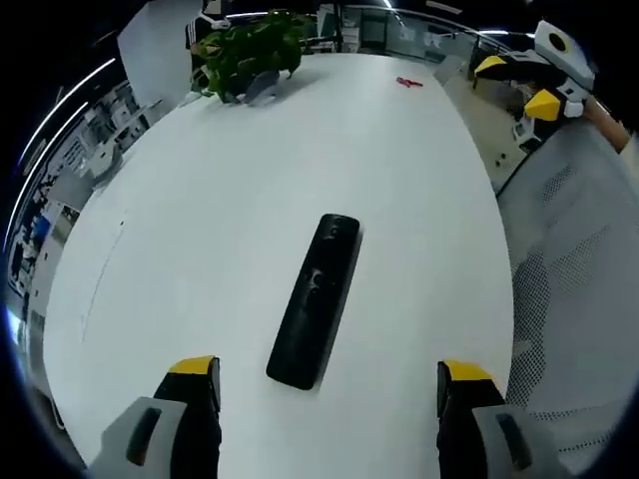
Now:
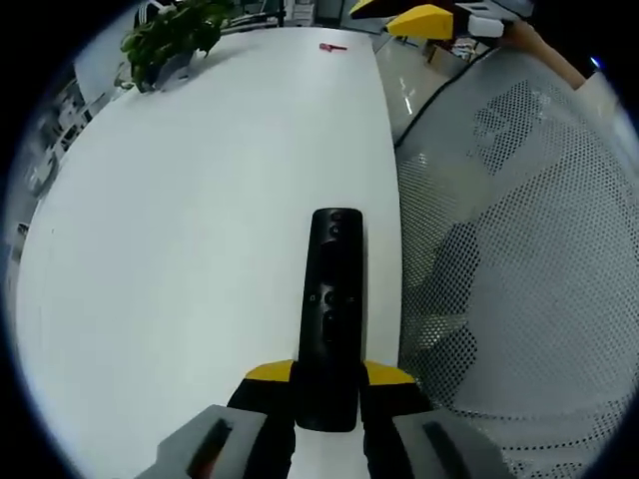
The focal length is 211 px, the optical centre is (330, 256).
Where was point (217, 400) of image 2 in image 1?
[378, 415]
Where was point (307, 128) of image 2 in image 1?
[431, 176]
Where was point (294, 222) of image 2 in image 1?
[444, 264]
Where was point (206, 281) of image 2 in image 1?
[377, 311]
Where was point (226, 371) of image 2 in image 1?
[393, 388]
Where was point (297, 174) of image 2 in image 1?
[438, 221]
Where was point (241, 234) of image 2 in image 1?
[405, 270]
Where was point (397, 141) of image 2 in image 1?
[494, 193]
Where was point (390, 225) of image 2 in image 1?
[503, 270]
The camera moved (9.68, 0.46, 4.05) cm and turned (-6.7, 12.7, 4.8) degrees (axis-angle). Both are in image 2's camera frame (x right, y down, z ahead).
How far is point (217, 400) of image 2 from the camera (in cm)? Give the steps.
Match in image 1: (378, 415)
Lens distortion: too large to triangulate
Depth by eye: about 10.7 cm
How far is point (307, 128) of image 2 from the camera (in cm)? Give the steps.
Match in image 1: (431, 176)
Lens distortion: too large to triangulate
Depth by eye: about 21.1 cm
